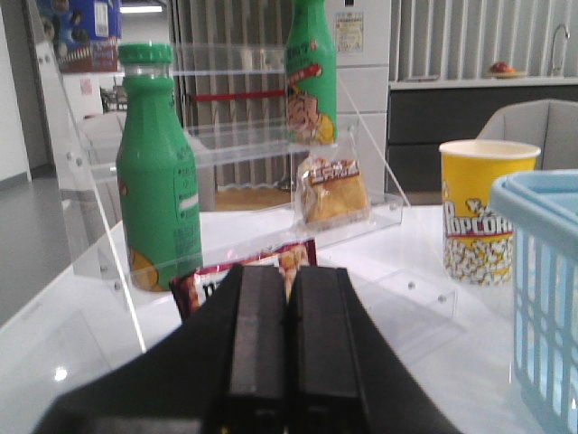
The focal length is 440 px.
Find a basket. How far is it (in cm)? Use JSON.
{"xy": [538, 201], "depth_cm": 31.7}
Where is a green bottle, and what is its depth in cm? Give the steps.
Location: (155, 160)
Edge pixels: (145, 44), (166, 290)
Apparent span = √((166 - 145)² + (290 - 44)²) = 247 px
Physical span ≈ 20.0 cm
Depth = focal length · physical span / apparent span = 440 · 20.0 / 247 = 35.6 cm
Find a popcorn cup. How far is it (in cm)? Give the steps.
Location: (476, 232)
Edge pixels: (489, 140), (489, 284)
Apparent span = 284 - 140 = 144 px
Physical span ≈ 20.0 cm
Depth = focal length · physical span / apparent span = 440 · 20.0 / 144 = 61.1 cm
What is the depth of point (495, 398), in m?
0.392
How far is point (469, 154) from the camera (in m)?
0.555
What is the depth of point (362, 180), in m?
0.514
